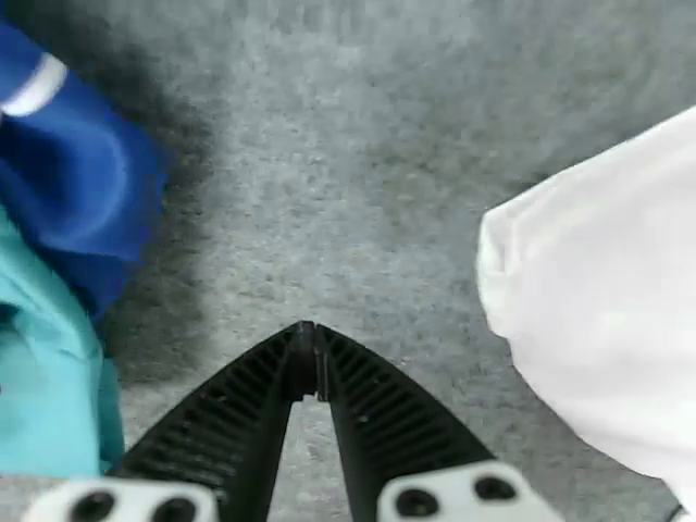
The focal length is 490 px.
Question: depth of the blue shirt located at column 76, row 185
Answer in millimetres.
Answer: 108 mm

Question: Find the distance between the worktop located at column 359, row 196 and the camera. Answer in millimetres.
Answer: 143 mm

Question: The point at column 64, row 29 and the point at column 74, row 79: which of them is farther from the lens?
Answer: The point at column 64, row 29

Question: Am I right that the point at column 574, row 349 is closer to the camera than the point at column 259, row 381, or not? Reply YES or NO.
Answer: NO

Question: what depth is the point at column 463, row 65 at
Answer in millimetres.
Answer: 125 mm

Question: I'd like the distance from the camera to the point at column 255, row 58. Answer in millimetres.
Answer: 125 mm

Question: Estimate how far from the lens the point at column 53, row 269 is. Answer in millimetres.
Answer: 112 mm

